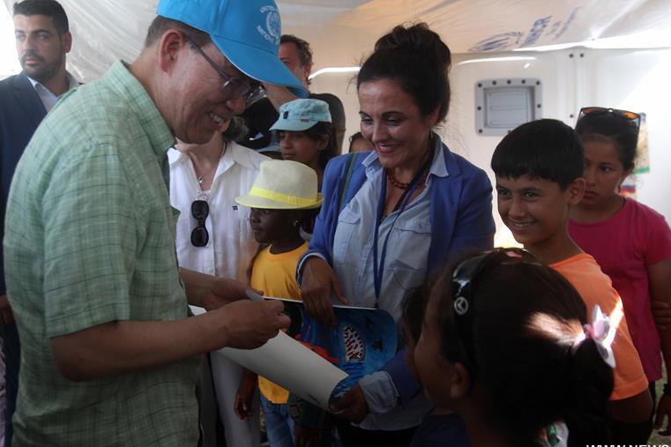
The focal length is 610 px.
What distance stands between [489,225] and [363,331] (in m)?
0.50

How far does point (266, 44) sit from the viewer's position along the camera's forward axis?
4.33 feet

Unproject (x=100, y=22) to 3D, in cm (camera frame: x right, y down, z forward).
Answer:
(-171, -146, 438)

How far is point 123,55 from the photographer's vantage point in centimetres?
461

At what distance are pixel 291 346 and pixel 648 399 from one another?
980 millimetres

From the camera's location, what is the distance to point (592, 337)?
1.13 m

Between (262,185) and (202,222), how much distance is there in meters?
0.39

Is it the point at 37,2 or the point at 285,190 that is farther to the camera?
the point at 37,2

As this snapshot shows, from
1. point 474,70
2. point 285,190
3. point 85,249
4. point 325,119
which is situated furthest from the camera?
point 474,70

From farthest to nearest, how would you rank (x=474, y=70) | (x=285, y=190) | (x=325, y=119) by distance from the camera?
(x=474, y=70) → (x=325, y=119) → (x=285, y=190)

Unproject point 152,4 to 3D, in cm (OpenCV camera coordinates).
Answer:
(-131, -156, 432)

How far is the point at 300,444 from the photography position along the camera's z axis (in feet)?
7.95

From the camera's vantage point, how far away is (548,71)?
5.63 metres

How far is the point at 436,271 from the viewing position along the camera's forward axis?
1685mm

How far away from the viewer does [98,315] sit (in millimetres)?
1097

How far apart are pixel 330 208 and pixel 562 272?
759mm

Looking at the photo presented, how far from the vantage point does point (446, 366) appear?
4.03 feet

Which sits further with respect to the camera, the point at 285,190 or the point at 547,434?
the point at 285,190

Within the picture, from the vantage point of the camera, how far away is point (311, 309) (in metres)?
1.90

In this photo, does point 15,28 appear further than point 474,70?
No

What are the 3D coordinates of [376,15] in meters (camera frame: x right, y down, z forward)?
(0.30, -1.56, 4.57)

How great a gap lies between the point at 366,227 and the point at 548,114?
14.1 feet

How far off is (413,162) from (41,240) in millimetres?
1158
